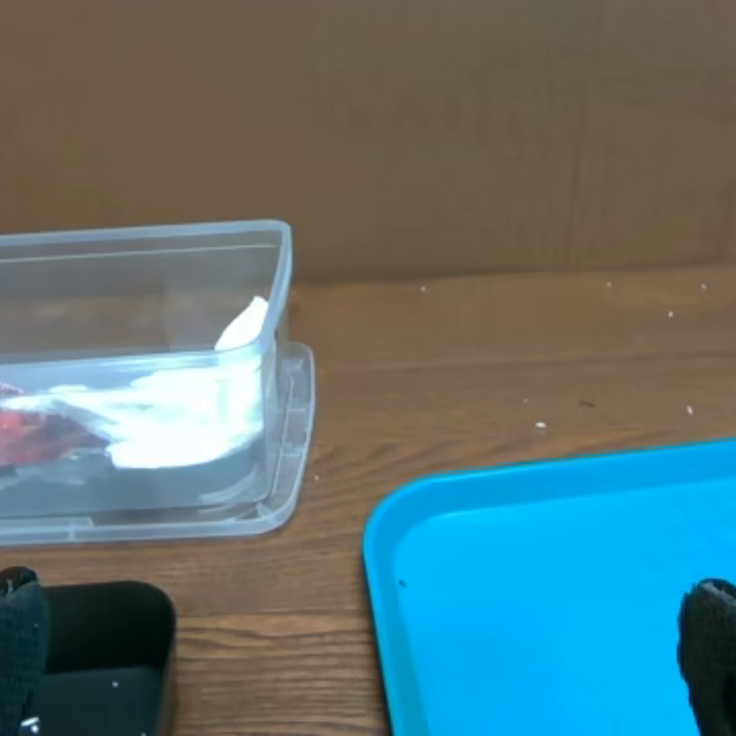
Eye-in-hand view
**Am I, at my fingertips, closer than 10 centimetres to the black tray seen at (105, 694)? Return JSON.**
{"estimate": false}

